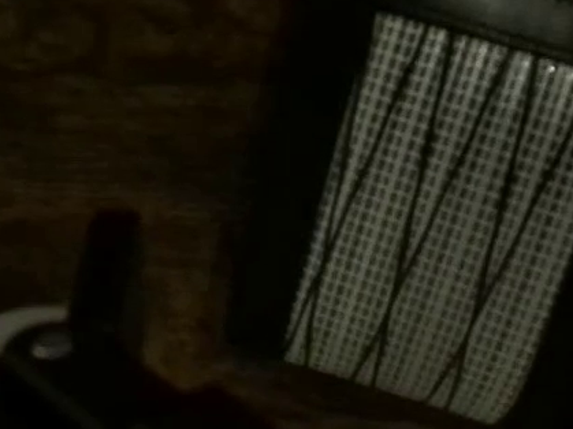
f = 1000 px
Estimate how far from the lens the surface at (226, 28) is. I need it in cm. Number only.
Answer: 25.0
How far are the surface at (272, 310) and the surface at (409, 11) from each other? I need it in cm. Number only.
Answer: 8.2
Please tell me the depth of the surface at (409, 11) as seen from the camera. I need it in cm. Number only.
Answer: 22.6
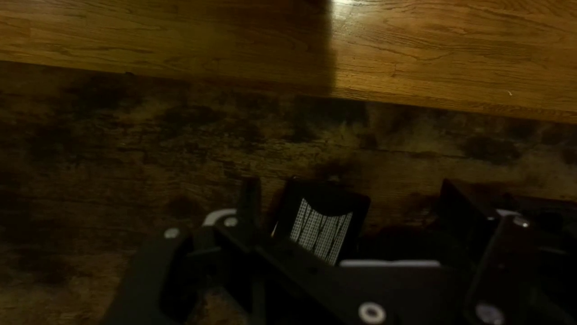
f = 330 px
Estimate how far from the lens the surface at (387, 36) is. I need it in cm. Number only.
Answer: 108.2
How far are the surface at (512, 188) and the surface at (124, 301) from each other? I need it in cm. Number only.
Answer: 42.1
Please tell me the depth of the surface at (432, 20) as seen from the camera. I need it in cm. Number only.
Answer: 108.8
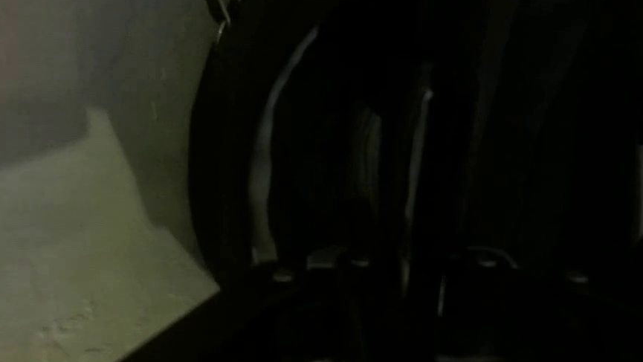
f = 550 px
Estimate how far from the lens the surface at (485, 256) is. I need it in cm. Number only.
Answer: 13.1
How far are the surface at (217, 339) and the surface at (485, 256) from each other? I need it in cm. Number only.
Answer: 6.8
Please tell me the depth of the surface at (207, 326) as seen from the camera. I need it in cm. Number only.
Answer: 10.0
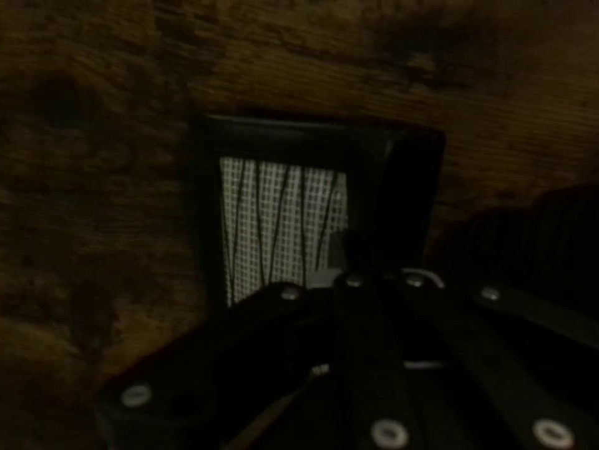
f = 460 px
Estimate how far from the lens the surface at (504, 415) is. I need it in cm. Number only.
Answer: 7.5
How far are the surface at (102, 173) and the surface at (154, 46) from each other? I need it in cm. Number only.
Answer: 6.5
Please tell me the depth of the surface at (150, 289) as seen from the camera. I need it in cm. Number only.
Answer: 23.9
